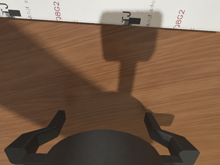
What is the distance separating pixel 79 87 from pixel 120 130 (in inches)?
2.97

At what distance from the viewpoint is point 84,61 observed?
0.105 meters

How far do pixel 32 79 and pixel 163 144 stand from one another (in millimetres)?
130

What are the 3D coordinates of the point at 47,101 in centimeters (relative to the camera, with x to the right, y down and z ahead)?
(-6.6, 2.0, 13.0)

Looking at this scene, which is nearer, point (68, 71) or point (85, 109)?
point (68, 71)

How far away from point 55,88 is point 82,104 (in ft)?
0.100

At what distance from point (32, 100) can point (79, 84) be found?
0.056 metres

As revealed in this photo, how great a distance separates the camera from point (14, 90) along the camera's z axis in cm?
12.4

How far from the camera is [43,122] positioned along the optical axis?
14.8 cm

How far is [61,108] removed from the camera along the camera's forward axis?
135 millimetres

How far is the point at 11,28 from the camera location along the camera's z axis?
0.305 ft

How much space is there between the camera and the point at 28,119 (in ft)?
0.480

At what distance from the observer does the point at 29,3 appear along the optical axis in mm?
75

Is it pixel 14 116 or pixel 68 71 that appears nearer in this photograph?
pixel 68 71

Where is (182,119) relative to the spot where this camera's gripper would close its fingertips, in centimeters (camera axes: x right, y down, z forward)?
(8.5, 0.7, 1.1)

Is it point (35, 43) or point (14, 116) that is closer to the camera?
point (35, 43)

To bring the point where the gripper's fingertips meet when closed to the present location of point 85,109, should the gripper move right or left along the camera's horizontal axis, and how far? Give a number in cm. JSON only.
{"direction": "left", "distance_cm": 2.2}

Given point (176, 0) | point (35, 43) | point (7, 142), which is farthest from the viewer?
point (7, 142)

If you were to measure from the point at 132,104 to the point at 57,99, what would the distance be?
7.7 cm

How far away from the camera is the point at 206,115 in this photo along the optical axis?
133 mm

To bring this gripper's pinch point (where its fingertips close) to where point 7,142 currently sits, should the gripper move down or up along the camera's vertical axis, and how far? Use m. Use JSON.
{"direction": "down", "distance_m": 0.049}

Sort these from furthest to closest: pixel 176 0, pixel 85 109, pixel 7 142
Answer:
pixel 7 142 → pixel 85 109 → pixel 176 0

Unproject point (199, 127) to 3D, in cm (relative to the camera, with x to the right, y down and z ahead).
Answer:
(10.3, 5.2, 14.3)

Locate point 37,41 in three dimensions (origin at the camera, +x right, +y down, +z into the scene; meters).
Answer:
(-0.057, -0.032, 0.098)

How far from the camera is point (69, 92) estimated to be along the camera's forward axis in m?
0.123

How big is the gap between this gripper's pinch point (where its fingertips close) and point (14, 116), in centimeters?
10.7
